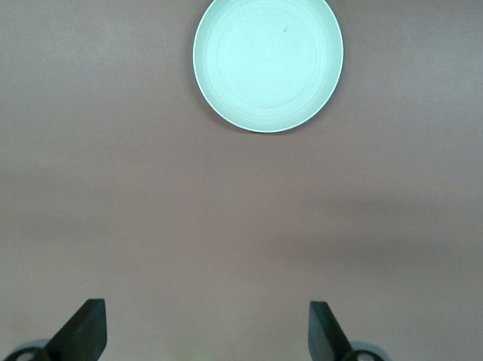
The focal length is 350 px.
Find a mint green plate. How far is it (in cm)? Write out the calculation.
Pixel: (268, 53)
Opposite edges: (193, 54), (343, 54)
Size in the image = 343 - 193 = 150 px
Physical size: about 22.8 cm
Distance from the camera = focal length * physical size / size in the image = 350 * 22.8 / 150 = 53.2 cm
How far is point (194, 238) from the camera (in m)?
0.604
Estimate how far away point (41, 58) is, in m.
0.547
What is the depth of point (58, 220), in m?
0.605
